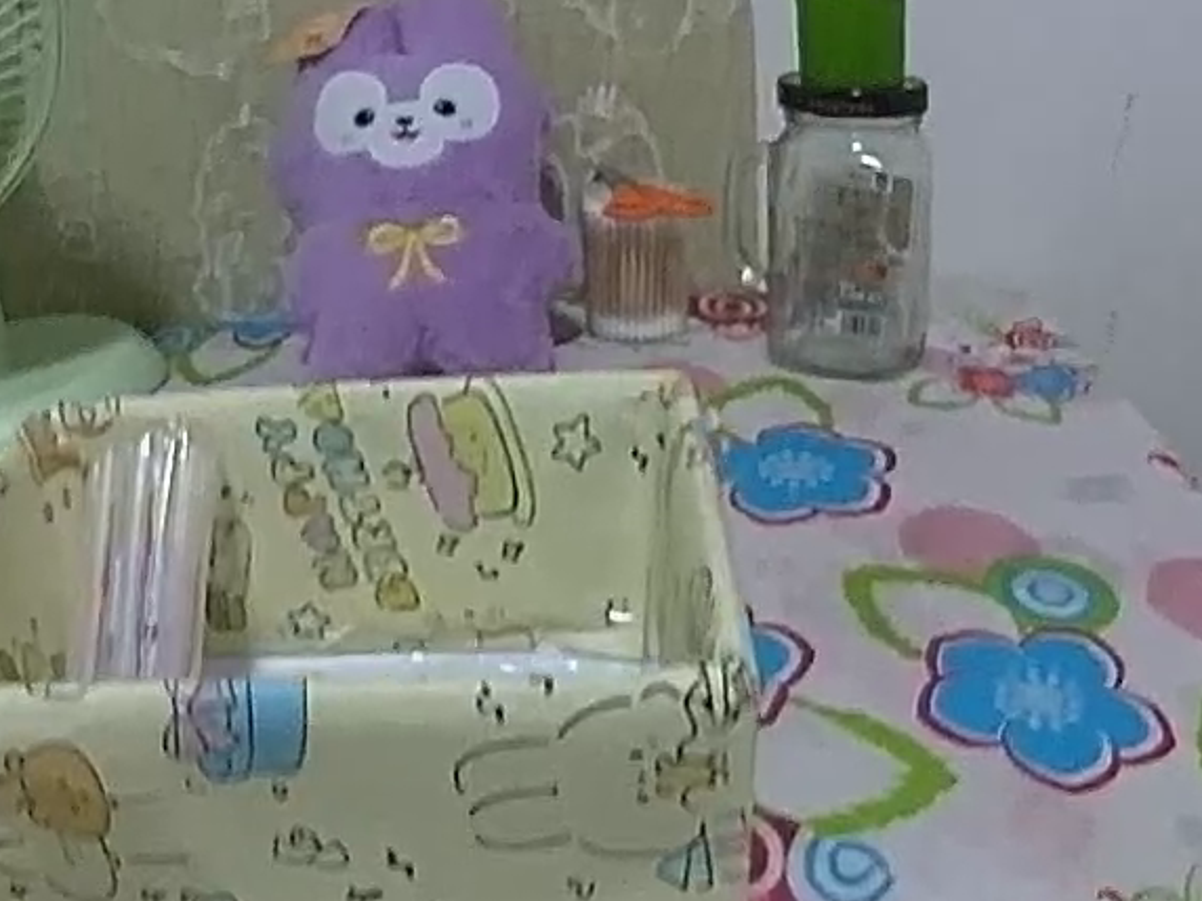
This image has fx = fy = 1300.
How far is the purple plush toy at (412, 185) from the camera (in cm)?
63.7
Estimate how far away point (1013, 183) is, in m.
0.677
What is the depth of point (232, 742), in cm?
23.9
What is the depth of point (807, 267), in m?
0.577
